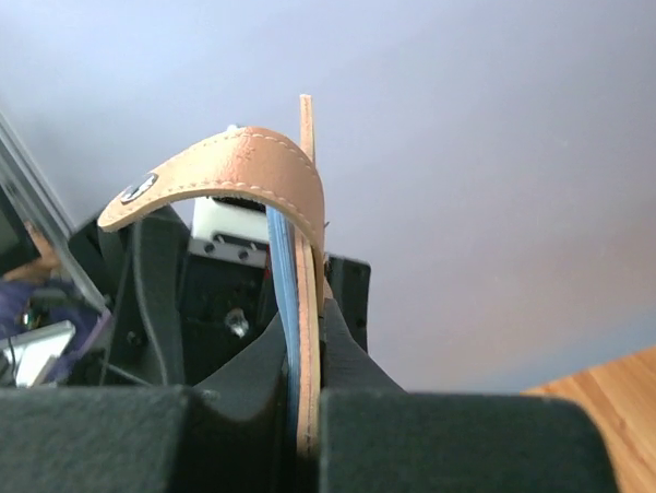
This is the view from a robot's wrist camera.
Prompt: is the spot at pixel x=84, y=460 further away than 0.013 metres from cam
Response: Yes

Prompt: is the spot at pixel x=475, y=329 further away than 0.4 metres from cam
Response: Yes

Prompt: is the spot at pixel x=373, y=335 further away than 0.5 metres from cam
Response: Yes

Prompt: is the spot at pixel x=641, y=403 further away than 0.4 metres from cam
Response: Yes

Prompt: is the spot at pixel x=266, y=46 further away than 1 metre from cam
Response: No

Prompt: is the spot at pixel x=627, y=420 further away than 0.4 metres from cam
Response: Yes

